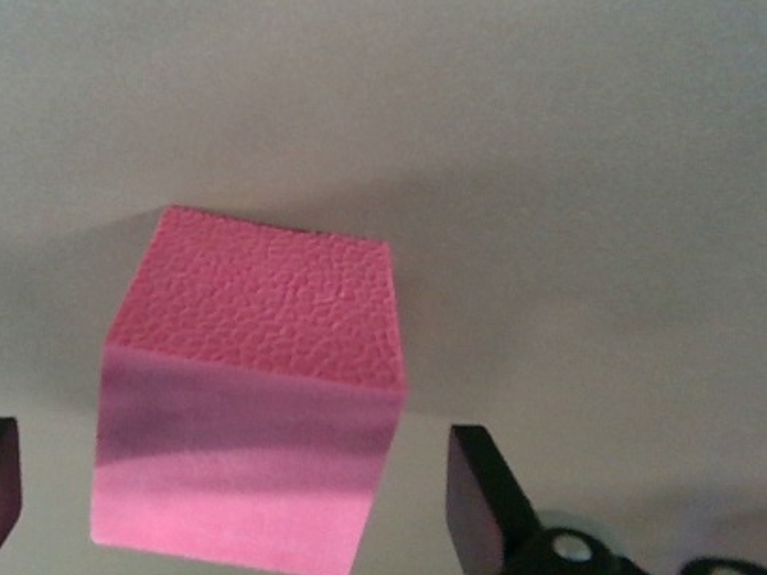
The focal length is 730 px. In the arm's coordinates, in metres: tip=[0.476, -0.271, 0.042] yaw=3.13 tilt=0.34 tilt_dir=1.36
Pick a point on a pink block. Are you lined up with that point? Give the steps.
Pink block: pixel (252, 397)
Going straight down, the gripper lands at: (234, 461)
Gap right in the picture ≈ 0.006 m
Gap up in the picture ≈ 0.026 m
Picture right, in the arm's axes = (cos(yaw), sin(yaw)) = (cos(3.13), sin(3.13)) = (-1.000, 0.012)
Picture up, in the arm's axes = (-sin(yaw), cos(yaw)) = (-0.012, -1.000)
Move = gap right × picture right + gap up × picture up = 0.006 × (-1.000, 0.012) + 0.026 × (-0.012, -1.000) = (-0.006, -0.026) m
Target = tip + move = (0.476, -0.271) + (-0.006, -0.026) = (0.470, -0.297) m
Length of the move = √((-0.006)² + (-0.026)²) = 0.027 m
Lined up (within 0.02 m)? 0.027 ≥ 0.02, so no
